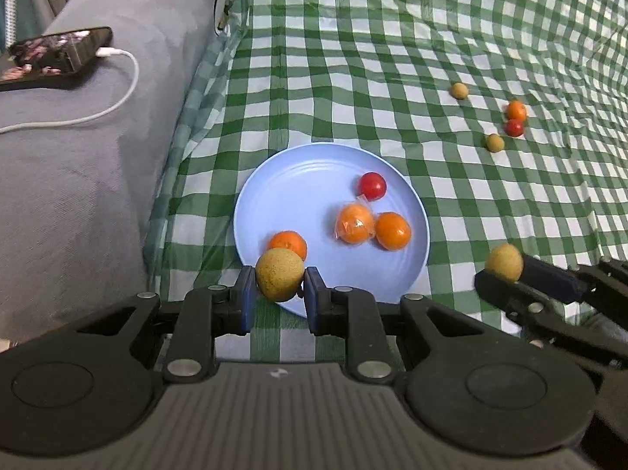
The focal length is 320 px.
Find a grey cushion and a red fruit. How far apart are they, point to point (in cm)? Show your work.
Grey cushion: pixel (73, 167), depth ≈ 20.5 cm
Red fruit: pixel (373, 186), depth ≈ 33.6 cm
Gap across the image ≈ 25.4 cm
Depth gap = 33.6 - 20.5 = 13.1 cm
Total distance = sqrt(gap across the image^2 + depth gap^2) = sqrt(25.4^2 + 13.1^2) = 28.6 cm
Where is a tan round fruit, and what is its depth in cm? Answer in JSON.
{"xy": [279, 273], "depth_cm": 13.5}
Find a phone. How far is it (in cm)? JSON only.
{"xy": [47, 58], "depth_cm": 22.0}
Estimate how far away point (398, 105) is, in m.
0.44
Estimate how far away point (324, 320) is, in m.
0.09
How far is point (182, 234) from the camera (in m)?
0.31
